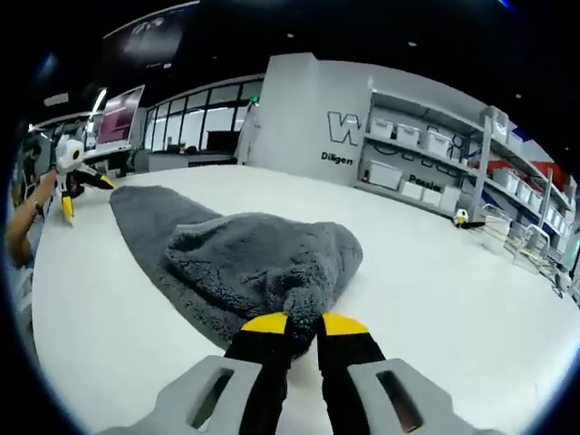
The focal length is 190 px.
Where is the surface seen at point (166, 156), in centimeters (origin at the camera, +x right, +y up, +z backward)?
(-180.6, 93.9, -199.6)

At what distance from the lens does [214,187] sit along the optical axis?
0.53m

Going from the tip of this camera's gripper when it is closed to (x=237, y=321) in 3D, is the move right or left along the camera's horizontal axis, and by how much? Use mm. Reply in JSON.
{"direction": "left", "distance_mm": 59}

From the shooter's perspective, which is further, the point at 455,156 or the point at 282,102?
the point at 282,102

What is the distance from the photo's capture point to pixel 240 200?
17.46 inches

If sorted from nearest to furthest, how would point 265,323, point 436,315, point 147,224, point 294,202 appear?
point 265,323 → point 436,315 → point 147,224 → point 294,202

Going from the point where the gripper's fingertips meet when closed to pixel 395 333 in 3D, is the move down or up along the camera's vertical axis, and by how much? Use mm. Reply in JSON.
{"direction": "down", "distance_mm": 45}

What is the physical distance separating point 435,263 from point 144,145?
7.88m

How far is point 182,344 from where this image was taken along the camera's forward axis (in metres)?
0.10

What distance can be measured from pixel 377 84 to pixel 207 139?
11.702 feet

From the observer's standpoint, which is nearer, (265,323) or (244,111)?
(265,323)

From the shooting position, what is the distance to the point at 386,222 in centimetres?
49.5

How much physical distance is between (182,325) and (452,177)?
3.06m

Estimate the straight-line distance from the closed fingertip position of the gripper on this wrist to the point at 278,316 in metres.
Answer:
0.04

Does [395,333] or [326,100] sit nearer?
[395,333]

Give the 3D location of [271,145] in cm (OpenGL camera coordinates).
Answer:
(-44.1, 122.9, -272.6)

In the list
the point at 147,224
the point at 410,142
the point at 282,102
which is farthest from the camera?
the point at 282,102

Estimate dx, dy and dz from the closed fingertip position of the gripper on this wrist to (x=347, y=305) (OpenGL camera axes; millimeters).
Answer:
(35, -24, -47)

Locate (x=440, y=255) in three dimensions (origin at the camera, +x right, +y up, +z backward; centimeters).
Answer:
(31.2, -6.5, -34.0)

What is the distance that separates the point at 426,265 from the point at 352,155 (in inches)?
99.19

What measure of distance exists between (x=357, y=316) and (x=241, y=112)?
168.39 inches

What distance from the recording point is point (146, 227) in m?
0.22

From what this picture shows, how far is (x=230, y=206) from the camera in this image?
39.1 centimetres

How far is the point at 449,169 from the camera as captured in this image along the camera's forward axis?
6.631ft

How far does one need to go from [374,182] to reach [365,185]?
17.8cm

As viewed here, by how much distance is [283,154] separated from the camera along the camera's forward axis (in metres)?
2.75

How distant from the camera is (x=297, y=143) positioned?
2.66m
